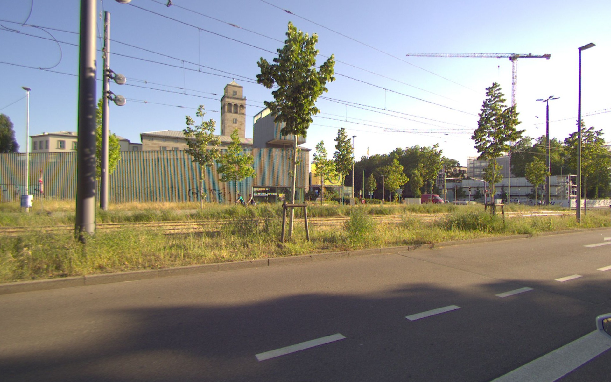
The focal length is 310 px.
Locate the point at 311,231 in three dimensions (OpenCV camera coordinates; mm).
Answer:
(96, 1114, 9386)

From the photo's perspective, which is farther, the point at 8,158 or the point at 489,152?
the point at 8,158

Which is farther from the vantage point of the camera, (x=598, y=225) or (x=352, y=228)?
(x=598, y=225)

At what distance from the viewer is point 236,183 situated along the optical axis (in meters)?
39.0

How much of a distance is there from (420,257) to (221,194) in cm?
3359

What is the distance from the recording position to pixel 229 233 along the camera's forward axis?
9.48 meters

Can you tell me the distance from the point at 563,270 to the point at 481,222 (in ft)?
20.4

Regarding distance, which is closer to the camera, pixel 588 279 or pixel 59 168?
pixel 588 279

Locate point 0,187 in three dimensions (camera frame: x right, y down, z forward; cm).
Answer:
(-2834, -57, 2889)

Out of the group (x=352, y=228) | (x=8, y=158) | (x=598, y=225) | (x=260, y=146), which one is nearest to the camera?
(x=352, y=228)

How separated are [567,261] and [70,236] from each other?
1069 centimetres

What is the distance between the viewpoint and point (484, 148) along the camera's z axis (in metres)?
13.7

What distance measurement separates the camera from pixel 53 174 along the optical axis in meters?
30.7

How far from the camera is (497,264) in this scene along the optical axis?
6732 millimetres

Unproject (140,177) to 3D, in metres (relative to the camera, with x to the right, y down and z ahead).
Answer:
(-18.19, -1.68, 34.04)

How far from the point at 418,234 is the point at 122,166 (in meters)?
33.6

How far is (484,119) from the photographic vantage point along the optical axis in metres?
13.9

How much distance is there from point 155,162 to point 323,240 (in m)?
31.9

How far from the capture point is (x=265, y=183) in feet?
134

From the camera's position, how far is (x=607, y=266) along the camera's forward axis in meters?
6.90

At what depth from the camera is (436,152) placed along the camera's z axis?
27600 millimetres

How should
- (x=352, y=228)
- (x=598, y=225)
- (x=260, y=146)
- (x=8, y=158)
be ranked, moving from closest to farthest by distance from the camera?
1. (x=352, y=228)
2. (x=598, y=225)
3. (x=8, y=158)
4. (x=260, y=146)

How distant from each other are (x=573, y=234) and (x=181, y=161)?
1370 inches
